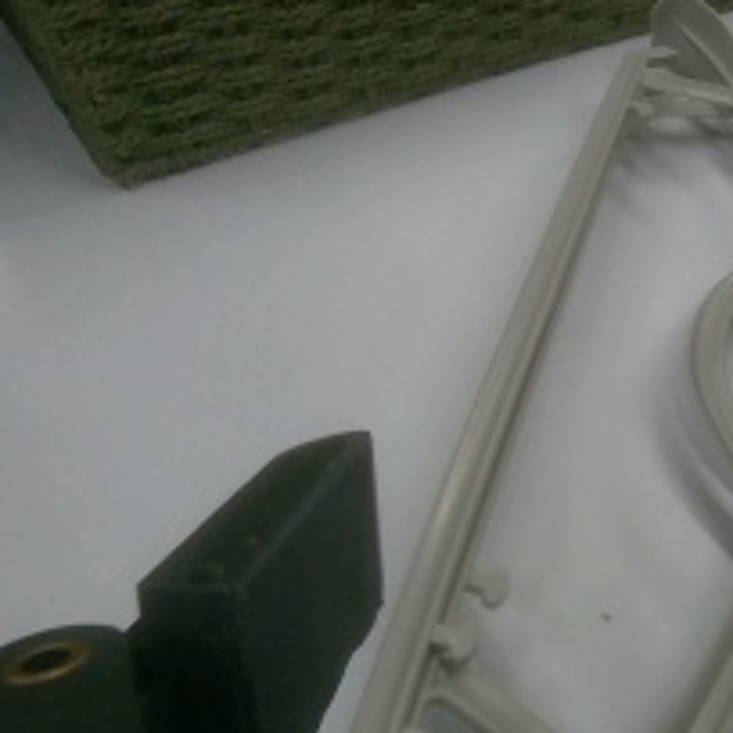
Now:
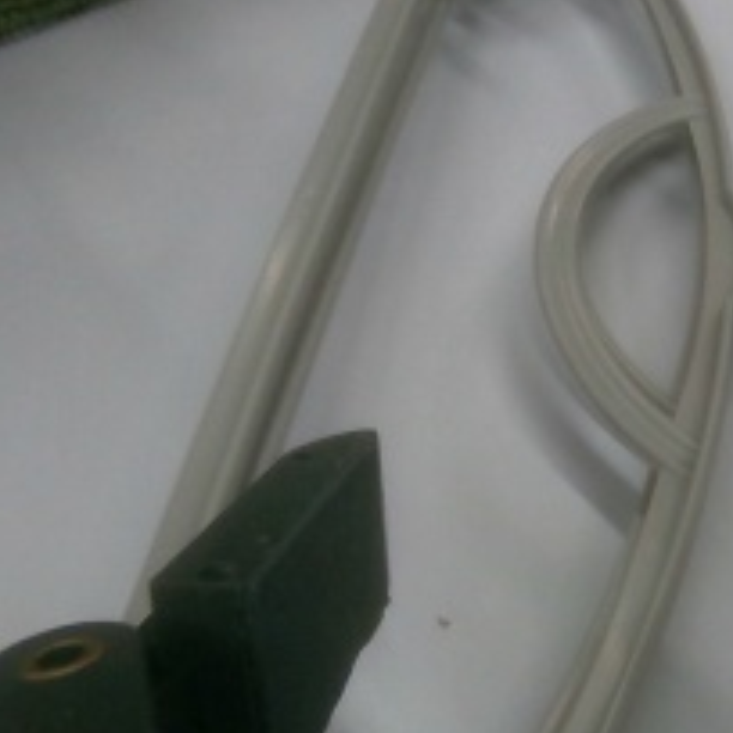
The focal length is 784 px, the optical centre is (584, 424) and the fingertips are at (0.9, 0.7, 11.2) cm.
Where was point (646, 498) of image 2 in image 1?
out of view
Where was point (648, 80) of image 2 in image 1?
out of view
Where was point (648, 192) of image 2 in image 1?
out of view
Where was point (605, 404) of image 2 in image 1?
out of view
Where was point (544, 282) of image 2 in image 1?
[700, 371]
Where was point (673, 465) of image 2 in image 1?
out of view
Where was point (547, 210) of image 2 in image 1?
[703, 317]
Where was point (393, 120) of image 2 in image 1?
[575, 239]
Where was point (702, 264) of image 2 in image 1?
out of view
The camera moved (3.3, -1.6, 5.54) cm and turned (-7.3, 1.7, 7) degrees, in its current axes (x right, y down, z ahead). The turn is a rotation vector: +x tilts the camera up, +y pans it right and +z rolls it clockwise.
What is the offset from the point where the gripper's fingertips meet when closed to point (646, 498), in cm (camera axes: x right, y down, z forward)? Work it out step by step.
Match in image 1: out of view, so can't triangulate
Depth ≈ 16.3 cm
Right of the camera = (x − centre x) × depth ÷ focal length = (646 − 584) × 16.3 ÷ 784 = 1.3 cm
Down from the camera = (y − centre y) × depth ÷ focal length = (498 − 424) × 16.3 ÷ 784 = 1.5 cm
From the fingertips = (right, down, depth) − fingertips = (1.3, 1.5, 16.3) − (0.9, 0.7, 11.2) = (0.4, 0.8, 5.1) cm
Would the fingertips close on that exact spot? no
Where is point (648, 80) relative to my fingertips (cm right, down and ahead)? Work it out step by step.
Match in image 1: out of view, so can't triangulate
Depth ≈ 25.5 cm
Right of the camera = (x − centre x) × depth ÷ focal length = (648 − 584) × 25.5 ÷ 784 = 2.1 cm
Down from the camera = (y − centre y) × depth ÷ focal length = (80 − 424) × 25.5 ÷ 784 = -11.2 cm
From the fingertips = (right, down, depth) − fingertips = (2.1, -11.2, 25.5) − (0.9, 0.7, 11.2) = (1.2, -11.9, 14.3) cm
Would the fingertips close on that exact spot? no
